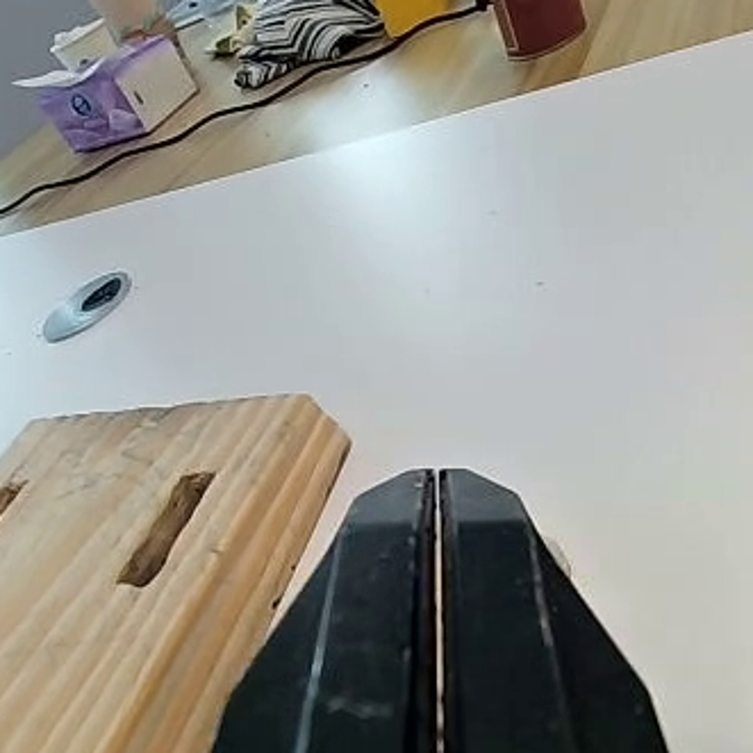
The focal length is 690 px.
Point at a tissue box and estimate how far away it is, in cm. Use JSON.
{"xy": [110, 103], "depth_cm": 68.8}
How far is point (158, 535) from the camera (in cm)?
19.6
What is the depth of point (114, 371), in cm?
34.2
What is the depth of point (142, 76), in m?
0.692
